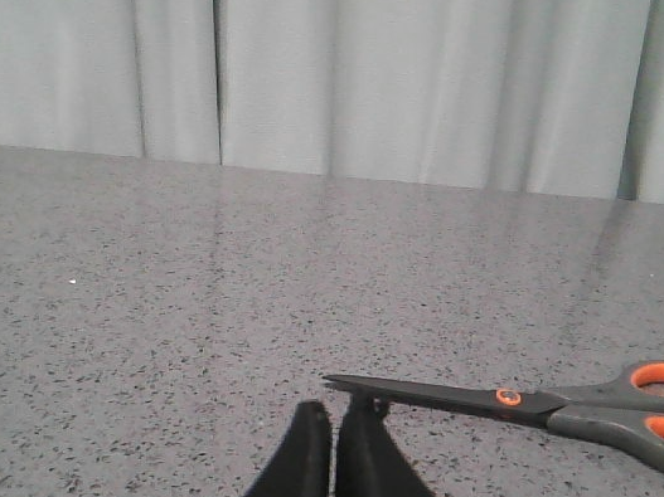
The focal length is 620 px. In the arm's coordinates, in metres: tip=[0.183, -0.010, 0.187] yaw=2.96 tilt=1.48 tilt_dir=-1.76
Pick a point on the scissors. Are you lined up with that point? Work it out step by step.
Scissors: pixel (538, 407)
Where the gripper would land, going straight down: below the picture
Offset right in the picture ~ 0.097 m
Offset up in the picture ~ 0.128 m
Picture right, in the arm's axes = (cos(yaw), sin(yaw)) = (cos(2.96), sin(2.96)) = (-0.984, 0.181)
Picture up, in the arm's axes = (-sin(yaw), cos(yaw)) = (-0.181, -0.984)
Move = offset right * picture right + offset up * picture up = 0.097 * (-0.984, 0.181) + 0.128 * (-0.181, -0.984) = (-0.119, -0.108) m
Target = tip + move = (0.183, -0.010) + (-0.119, -0.108) = (0.064, -0.118) m
Length of the move = sqrt((-0.119)**2 + (-0.108)**2) = 0.161 m
Lined up (within 0.02 m)? 0.161 >= 0.02, so no
